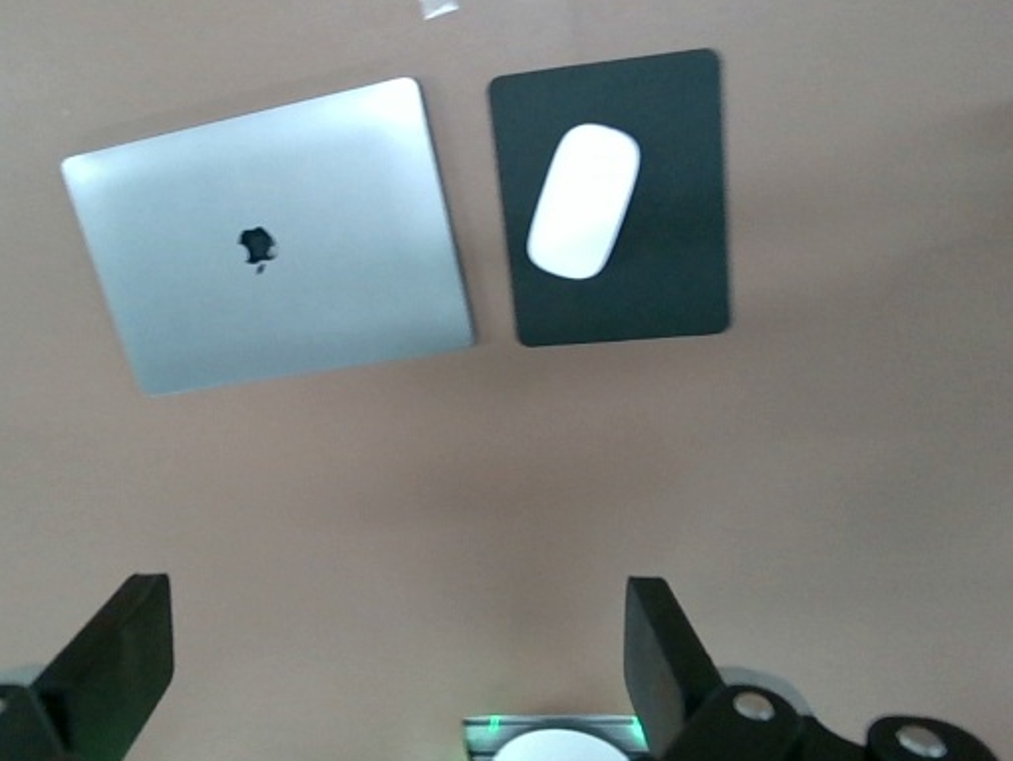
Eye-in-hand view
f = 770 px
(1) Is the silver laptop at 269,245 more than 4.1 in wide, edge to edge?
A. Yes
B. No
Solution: A
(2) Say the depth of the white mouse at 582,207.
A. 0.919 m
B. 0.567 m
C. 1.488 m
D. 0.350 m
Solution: B
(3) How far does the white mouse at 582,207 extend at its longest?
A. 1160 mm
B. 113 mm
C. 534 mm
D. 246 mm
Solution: B
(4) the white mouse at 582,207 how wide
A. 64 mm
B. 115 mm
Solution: A
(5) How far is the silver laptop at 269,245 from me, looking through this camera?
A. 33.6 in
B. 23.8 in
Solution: B
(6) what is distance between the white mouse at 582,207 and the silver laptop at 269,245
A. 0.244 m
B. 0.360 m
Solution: A
